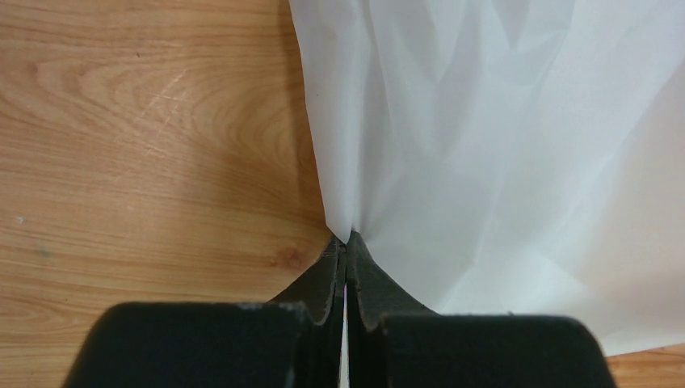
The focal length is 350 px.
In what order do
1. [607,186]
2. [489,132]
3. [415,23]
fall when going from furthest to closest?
[607,186] → [489,132] → [415,23]

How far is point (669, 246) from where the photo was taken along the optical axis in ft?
0.71

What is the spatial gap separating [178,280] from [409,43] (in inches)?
5.21

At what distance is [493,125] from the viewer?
0.16 metres

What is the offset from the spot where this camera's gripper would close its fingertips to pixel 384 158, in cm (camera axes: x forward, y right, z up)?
(0.2, 1.7, 3.4)

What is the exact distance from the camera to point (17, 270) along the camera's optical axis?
0.393 ft

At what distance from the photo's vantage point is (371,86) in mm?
141

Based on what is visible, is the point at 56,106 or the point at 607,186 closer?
the point at 56,106

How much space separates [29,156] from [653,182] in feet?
0.96

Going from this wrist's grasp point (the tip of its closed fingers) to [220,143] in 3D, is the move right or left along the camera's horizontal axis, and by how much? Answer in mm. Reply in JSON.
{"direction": "left", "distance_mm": 45}

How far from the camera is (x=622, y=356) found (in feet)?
0.83

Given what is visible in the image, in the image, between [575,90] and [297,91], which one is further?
[575,90]

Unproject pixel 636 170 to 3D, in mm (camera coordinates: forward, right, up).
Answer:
(195, 163, 15)

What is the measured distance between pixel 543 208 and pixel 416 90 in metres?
0.10

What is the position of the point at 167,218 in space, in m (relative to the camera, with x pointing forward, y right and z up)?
(0.129, -0.067, -0.008)

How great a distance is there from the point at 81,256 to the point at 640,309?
0.32 meters

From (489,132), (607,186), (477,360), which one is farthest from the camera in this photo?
(607,186)

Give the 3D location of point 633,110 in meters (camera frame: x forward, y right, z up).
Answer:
(0.181, 0.150, 0.046)

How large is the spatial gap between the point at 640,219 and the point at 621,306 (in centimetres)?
6.6

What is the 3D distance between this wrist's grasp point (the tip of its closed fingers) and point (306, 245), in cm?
1.7

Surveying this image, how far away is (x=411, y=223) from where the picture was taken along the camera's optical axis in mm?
167

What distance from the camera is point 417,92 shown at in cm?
14.8

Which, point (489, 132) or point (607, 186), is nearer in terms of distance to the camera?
point (489, 132)

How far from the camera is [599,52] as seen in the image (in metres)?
0.17

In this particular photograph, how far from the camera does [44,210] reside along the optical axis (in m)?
0.12

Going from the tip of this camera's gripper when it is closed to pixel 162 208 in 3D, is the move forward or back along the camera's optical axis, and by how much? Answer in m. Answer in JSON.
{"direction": "back", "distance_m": 0.022}

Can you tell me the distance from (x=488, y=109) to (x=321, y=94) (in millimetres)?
79
